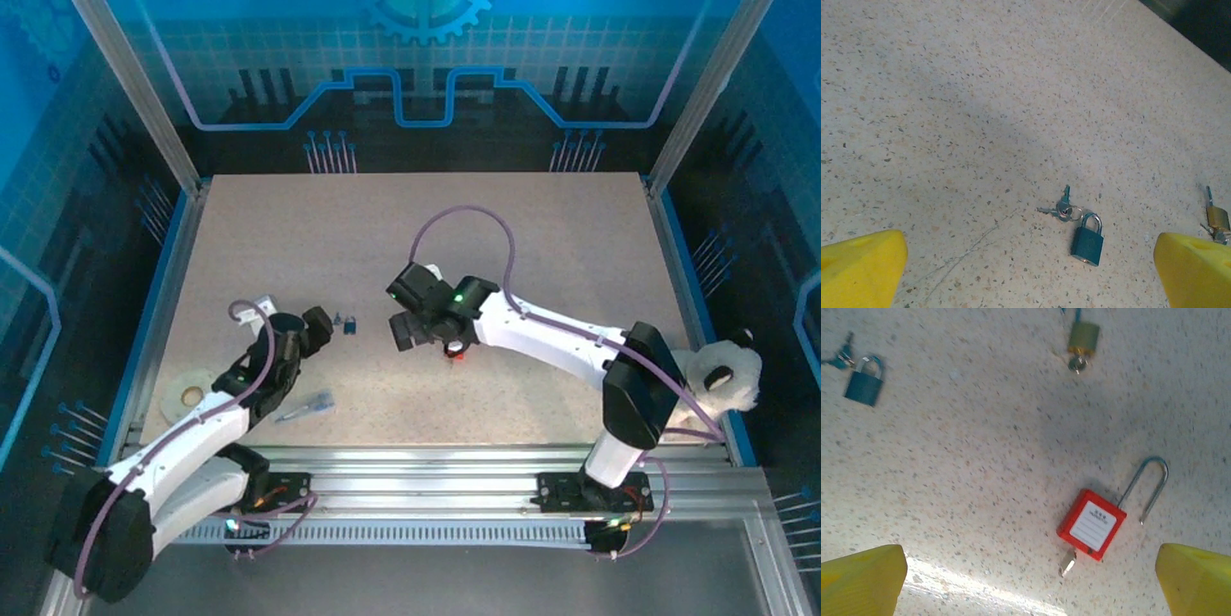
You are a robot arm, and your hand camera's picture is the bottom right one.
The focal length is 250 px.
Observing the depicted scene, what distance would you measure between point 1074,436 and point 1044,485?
5.1 centimetres

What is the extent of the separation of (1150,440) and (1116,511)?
75 millimetres

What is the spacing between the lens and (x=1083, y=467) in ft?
0.724

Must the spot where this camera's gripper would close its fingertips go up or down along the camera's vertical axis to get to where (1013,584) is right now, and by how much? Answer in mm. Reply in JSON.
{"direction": "down", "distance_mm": 69}

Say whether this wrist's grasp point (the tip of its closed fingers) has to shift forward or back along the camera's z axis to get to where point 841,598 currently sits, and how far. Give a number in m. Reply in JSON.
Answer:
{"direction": "back", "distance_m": 0.028}

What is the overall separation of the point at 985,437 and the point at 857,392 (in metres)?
0.114

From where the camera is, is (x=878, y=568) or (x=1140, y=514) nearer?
(x=878, y=568)

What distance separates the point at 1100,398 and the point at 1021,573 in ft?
0.552

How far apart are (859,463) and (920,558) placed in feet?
0.320

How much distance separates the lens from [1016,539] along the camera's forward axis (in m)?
0.217

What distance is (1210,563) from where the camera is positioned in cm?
7.3

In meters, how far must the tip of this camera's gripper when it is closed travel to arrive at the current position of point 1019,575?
0.137

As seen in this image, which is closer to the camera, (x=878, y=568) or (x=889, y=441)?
(x=878, y=568)

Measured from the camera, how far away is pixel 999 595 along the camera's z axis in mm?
214

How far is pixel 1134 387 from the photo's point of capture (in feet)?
0.737

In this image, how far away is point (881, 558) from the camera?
81 millimetres

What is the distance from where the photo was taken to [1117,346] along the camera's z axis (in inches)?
8.90

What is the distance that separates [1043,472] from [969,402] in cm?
9.0

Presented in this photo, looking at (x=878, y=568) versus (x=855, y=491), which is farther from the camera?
(x=855, y=491)

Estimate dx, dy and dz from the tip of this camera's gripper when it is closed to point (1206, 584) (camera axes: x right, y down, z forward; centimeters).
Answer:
(4.9, -0.1, -2.4)

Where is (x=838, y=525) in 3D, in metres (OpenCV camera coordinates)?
(-0.163, 0.052, 0.214)

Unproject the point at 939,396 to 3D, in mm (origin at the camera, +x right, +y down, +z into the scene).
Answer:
(-77, -60, 221)

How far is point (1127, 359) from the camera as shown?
226 millimetres

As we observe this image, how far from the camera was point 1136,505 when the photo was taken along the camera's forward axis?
0.722 ft

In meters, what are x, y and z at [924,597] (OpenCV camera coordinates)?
(-0.088, 0.113, 0.213)
